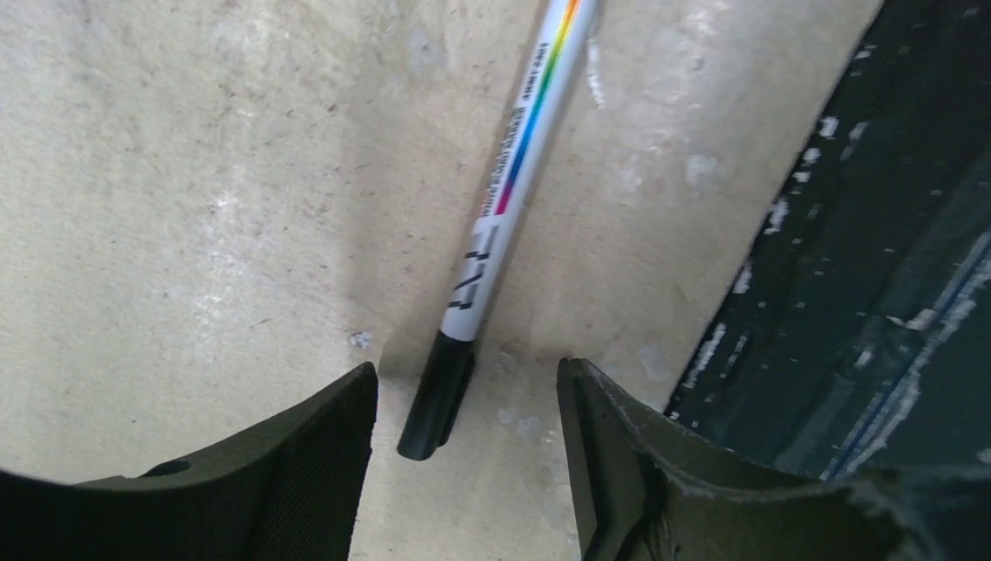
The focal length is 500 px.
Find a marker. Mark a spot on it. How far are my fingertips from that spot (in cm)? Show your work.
Where the fingertips would meet: at (476, 367), depth: about 14.8 cm
Marker: at (514, 178), depth: about 13.2 cm
Forward = object depth - fingertip depth = 13.2 - 14.8 = -1.6 cm
Right of the fingertips: about 1.1 cm
Down from the fingertips: about -5.2 cm
Distance = sqrt(forward^2 + right^2 + down^2) = sqrt((-1.6)^2 + 1.1^2 + (-5.2)^2) = 5.6 cm
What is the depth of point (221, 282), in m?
0.143
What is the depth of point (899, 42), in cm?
12.6
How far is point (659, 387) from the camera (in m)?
0.157
